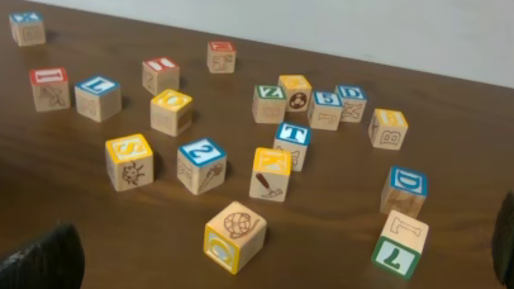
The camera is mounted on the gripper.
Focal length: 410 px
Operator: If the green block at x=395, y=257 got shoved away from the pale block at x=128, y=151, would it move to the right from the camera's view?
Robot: yes
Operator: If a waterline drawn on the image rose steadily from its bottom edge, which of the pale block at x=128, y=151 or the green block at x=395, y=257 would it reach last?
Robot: the pale block
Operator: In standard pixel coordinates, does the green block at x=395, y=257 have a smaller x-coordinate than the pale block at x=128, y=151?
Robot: no
